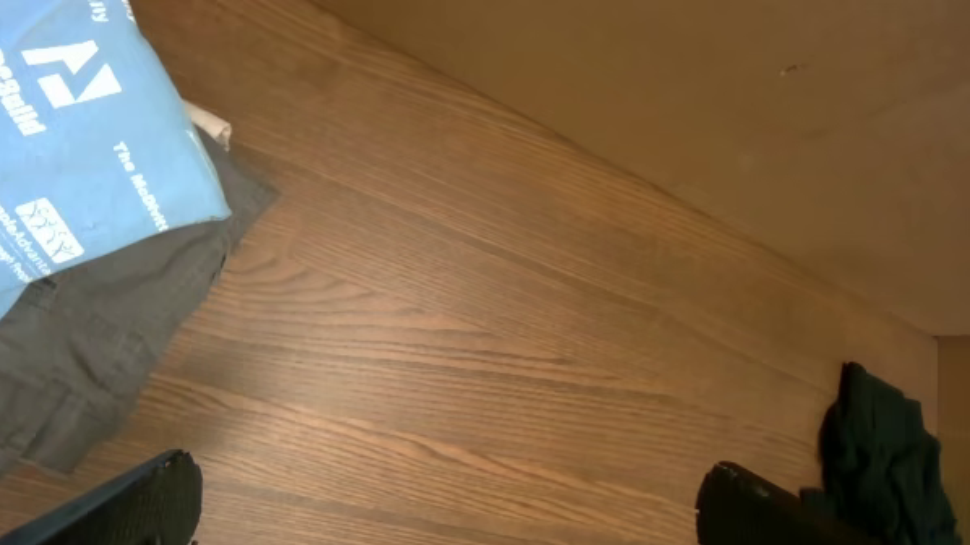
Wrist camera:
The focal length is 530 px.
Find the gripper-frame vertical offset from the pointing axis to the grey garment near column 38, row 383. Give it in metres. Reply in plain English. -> It's 0.124 meters down in the gripper's frame.
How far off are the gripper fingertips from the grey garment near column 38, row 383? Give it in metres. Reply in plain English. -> 0.353 meters in a straight line.
